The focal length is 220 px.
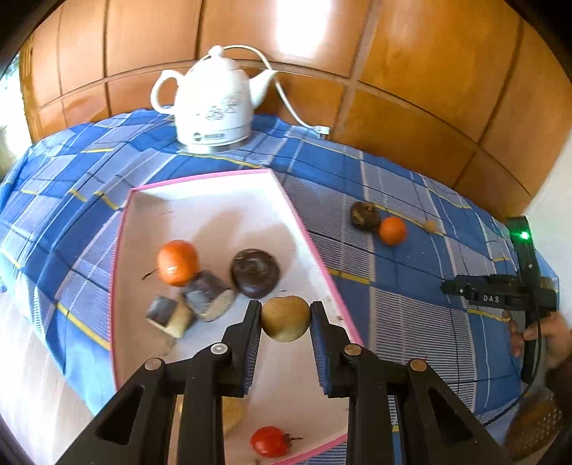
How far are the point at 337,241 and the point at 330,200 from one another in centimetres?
8.1

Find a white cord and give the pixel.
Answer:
(286, 103)

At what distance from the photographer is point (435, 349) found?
0.616 ft

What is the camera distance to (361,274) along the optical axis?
237 millimetres

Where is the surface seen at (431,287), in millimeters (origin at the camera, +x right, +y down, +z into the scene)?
(199, 52, 247)

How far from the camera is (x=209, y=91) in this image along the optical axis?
0.885ft

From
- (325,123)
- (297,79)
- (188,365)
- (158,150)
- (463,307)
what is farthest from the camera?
(325,123)

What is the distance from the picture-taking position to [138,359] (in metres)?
0.137

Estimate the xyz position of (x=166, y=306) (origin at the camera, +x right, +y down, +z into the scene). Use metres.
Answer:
(-0.087, 0.042, 0.142)

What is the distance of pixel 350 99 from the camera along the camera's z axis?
0.406m

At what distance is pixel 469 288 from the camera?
197mm

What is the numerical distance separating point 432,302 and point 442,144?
1.453 feet

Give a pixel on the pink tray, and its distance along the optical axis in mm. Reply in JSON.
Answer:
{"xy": [304, 238], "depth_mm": 214}

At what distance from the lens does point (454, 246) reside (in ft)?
1.036

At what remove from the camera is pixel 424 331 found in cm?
20.2

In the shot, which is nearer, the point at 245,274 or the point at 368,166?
the point at 245,274

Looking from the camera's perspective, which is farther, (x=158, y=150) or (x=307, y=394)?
(x=158, y=150)

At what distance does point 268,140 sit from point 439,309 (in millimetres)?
423

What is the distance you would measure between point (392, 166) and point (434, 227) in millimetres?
205

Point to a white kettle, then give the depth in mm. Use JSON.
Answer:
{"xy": [210, 103], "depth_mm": 281}

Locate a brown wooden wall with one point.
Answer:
(410,78)

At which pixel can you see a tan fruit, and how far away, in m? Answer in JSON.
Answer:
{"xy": [285, 318], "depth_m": 0.106}
